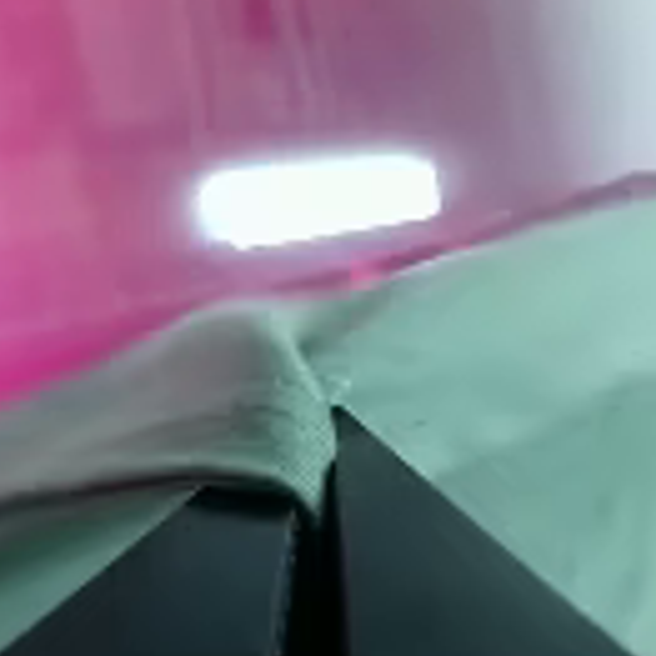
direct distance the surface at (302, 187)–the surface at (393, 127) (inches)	3
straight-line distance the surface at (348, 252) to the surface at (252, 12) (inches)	4
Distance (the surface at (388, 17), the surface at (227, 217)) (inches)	5
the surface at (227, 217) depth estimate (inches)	15
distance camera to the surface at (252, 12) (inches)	16
